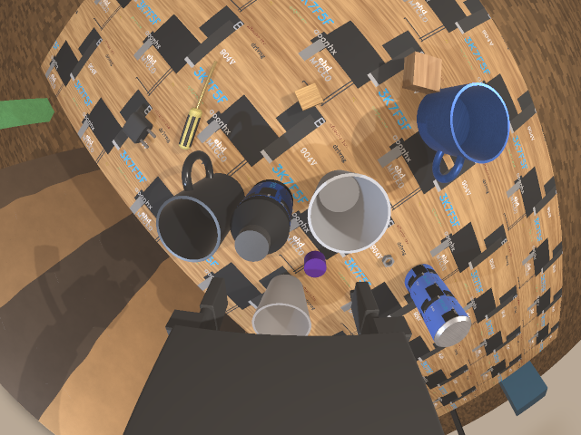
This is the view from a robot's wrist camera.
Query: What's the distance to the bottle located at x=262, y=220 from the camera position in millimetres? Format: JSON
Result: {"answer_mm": 232}
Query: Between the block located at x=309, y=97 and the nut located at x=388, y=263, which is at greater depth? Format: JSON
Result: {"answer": "nut"}
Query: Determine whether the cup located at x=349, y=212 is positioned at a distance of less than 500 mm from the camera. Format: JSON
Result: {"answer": true}
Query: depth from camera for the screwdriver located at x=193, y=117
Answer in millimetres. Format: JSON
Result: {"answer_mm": 290}
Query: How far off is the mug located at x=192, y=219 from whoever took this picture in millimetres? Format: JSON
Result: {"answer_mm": 318}
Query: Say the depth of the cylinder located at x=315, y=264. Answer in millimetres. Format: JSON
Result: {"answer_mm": 345}
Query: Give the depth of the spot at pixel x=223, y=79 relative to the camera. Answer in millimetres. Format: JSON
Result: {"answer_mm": 288}
